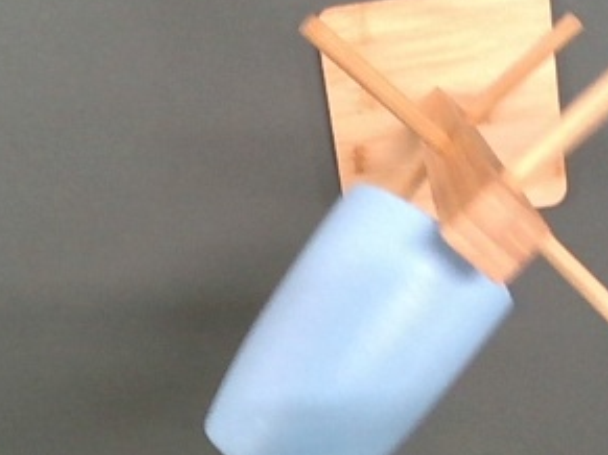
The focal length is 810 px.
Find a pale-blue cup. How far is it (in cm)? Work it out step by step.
Location: (377, 316)
Edges: (274, 294), (425, 415)
Apparent size = √((425 − 274)² + (415 − 294)²) = 193 px
Physical size ≈ 7.0 cm
Distance = focal length × physical size ÷ apparent size = 810 × 7.0 ÷ 193 = 29.4 cm
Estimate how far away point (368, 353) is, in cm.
27.2
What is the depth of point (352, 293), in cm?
27.5
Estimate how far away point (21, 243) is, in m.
0.618
